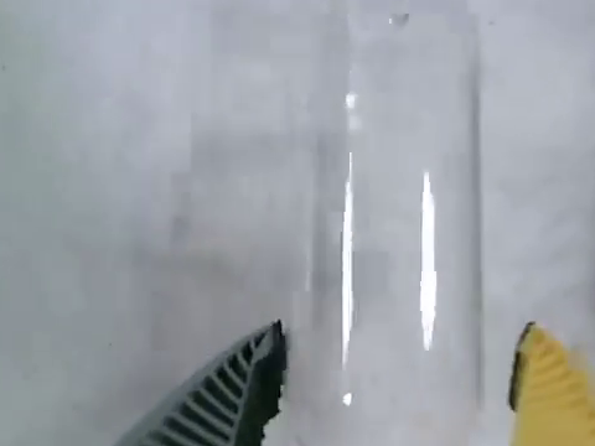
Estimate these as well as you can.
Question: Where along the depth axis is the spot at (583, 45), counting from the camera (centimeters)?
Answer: The spot at (583, 45) sits about 17.9 cm away.

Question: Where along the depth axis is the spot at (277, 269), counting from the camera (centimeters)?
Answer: The spot at (277, 269) sits about 15.9 cm away.

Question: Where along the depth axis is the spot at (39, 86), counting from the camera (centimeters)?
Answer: The spot at (39, 86) sits about 17.1 cm away.

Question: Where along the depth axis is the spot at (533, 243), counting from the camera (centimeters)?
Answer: The spot at (533, 243) sits about 16.2 cm away.

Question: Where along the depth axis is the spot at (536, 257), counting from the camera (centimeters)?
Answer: The spot at (536, 257) sits about 16.1 cm away.

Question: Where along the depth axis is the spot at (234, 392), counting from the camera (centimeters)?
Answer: The spot at (234, 392) sits about 10.9 cm away.

